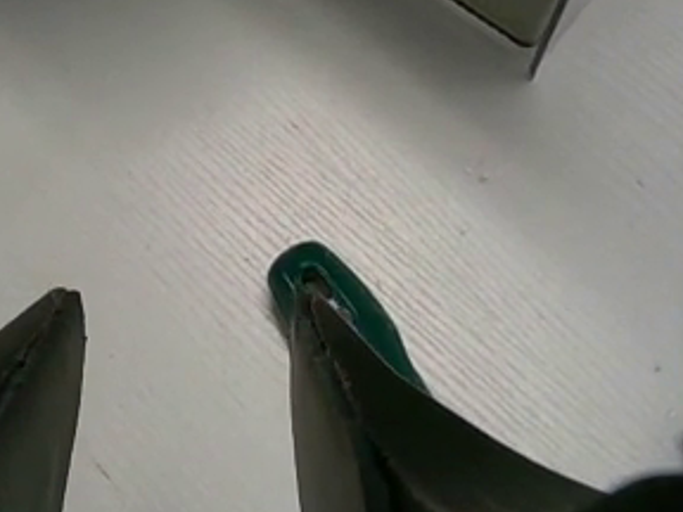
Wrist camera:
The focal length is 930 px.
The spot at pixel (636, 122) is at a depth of 37.0 cm.
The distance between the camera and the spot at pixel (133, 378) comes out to 33.7 cm.
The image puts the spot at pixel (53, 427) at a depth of 12.1 cm.
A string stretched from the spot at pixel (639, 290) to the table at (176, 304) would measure 16.8 cm.
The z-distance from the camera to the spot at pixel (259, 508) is 32.6 cm.
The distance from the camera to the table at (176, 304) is 34.5 cm.
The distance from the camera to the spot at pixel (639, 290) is 35.2 cm.
